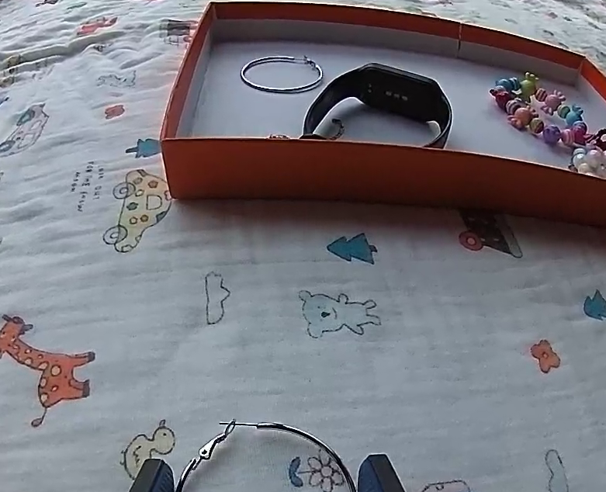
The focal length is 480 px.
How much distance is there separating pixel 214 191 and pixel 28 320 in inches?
3.59

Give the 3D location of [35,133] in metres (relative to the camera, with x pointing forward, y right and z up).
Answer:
(0.239, -0.150, 0.071)

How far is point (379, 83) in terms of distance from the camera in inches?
9.85

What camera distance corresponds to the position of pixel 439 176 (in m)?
0.20

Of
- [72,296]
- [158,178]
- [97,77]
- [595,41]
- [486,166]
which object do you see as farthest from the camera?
[595,41]

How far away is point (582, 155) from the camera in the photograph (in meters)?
0.24

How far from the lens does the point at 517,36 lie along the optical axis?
329 millimetres

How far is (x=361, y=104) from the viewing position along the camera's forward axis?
0.875 feet

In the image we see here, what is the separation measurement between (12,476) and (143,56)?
11.13 inches

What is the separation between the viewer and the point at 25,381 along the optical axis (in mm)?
135

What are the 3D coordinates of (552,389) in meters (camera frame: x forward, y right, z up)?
(0.148, 0.090, -0.046)

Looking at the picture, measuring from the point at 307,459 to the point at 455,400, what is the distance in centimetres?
5.2

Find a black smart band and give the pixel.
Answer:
[382, 102]

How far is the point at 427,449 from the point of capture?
13.0 centimetres

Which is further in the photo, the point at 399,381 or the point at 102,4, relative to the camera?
the point at 102,4

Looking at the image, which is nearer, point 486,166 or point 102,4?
point 486,166

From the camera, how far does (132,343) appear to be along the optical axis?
0.489 feet

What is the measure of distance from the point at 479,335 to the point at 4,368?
0.553 feet

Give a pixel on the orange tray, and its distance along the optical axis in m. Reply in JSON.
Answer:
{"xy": [420, 185], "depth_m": 0.198}
